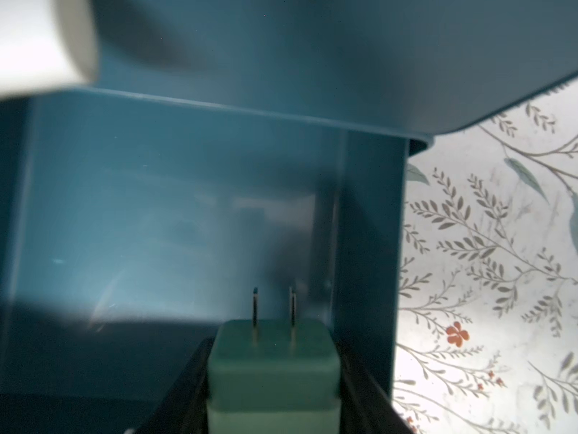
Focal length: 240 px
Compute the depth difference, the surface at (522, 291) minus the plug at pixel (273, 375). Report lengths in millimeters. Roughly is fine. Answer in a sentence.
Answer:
The surface at (522, 291) is more remote from the camera than the plug at pixel (273, 375) by 99 mm.
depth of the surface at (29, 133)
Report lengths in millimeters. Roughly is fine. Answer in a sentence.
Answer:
Along the camera's viewing axis, the surface at (29, 133) is 124 mm out.
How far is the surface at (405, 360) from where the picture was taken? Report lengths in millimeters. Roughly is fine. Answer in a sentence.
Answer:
From the viewpoint of this photo, the surface at (405, 360) is 152 mm away.
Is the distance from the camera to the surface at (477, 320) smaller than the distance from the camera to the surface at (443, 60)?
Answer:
No
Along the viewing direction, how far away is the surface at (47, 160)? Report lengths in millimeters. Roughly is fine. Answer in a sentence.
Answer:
Relative to the camera, the surface at (47, 160) sits at a depth of 127 mm.
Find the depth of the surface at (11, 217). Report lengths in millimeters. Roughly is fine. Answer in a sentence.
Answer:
The camera sees the surface at (11, 217) at a depth of 120 mm.
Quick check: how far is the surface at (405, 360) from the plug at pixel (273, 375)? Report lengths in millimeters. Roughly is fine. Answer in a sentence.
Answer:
A string stretched from the surface at (405, 360) to the plug at pixel (273, 375) would measure 121 mm.
